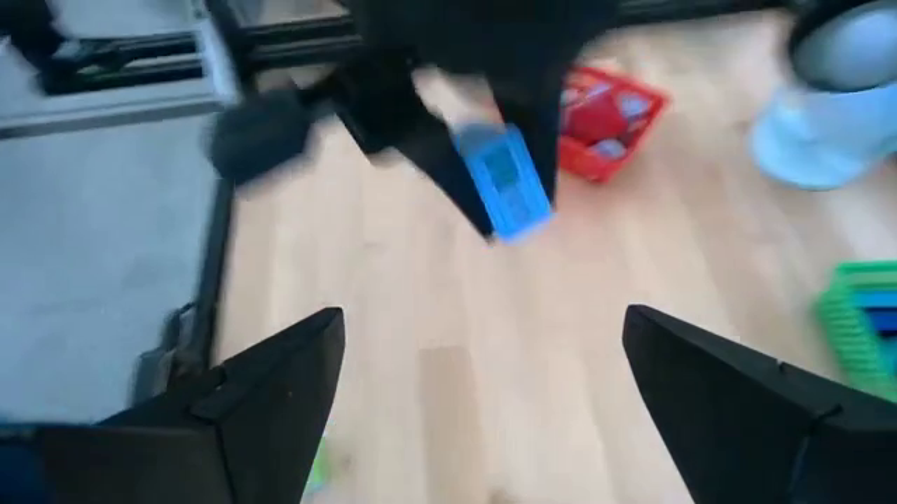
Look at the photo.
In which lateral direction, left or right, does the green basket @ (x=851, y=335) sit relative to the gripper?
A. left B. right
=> B
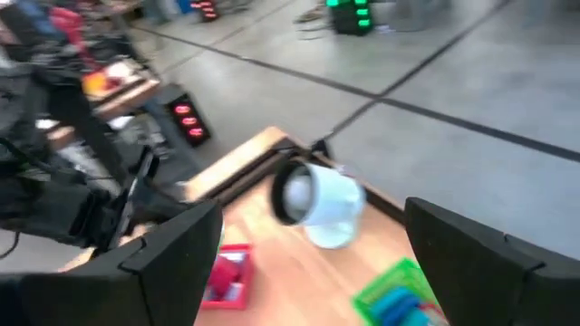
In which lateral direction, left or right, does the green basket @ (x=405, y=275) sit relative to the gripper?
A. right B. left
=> A
